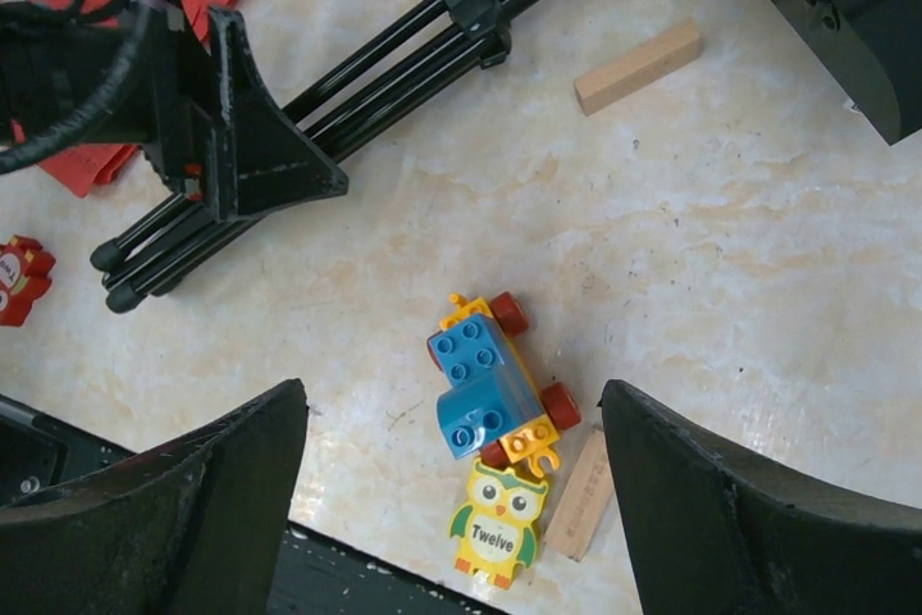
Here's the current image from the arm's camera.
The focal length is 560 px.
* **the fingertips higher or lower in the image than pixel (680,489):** higher
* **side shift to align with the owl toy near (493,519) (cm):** right: 1.9
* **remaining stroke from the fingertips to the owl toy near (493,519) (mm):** 37
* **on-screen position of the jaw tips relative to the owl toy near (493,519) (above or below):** above
